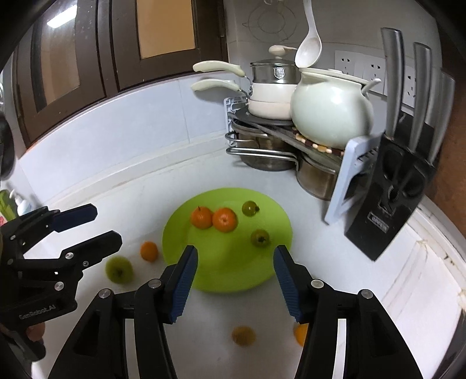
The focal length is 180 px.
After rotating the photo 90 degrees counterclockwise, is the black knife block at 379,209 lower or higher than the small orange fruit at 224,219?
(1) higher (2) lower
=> 1
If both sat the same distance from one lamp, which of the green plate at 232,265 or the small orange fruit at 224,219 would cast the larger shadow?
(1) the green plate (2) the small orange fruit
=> 1
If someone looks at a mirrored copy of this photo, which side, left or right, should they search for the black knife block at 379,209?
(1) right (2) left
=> 2
